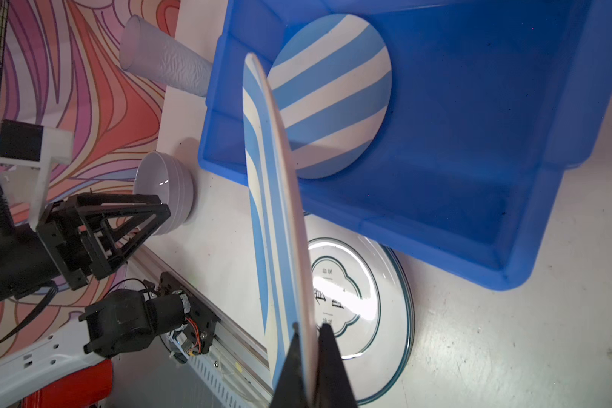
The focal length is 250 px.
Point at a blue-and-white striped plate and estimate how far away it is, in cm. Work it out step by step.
Position in the image: (329, 77)
Endpoints: (314, 21), (356, 158)
Apparent size = √((356 − 314)² + (158 − 21)²) = 143 px
Actual size ≈ 19.1 cm
Distance from the camera = focal length × actual size / apparent size = 250 × 19.1 / 143 = 33.4 cm
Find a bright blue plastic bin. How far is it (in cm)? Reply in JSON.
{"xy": [508, 42], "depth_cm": 23.3}
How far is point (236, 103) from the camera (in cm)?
35.5
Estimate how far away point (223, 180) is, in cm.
46.9
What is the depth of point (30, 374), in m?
0.341
